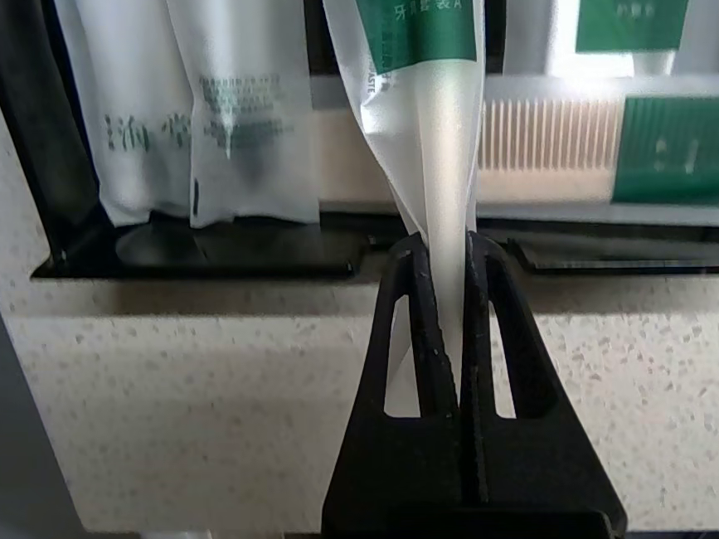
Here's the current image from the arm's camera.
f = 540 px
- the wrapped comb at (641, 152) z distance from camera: 13 centimeters
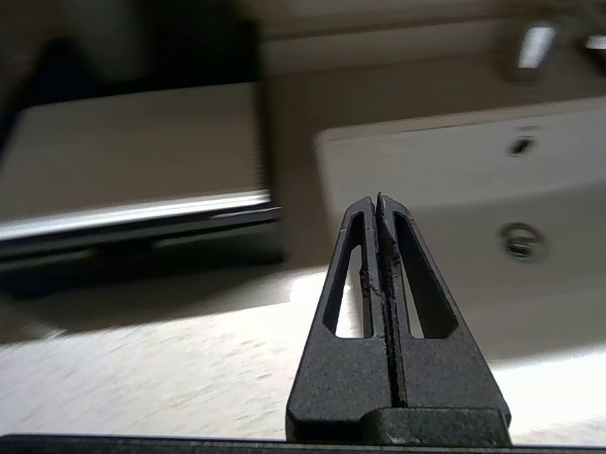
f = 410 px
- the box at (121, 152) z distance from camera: 34 centimeters
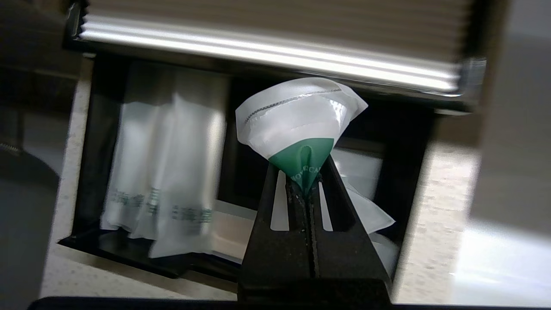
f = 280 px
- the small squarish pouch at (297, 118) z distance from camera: 11 centimeters
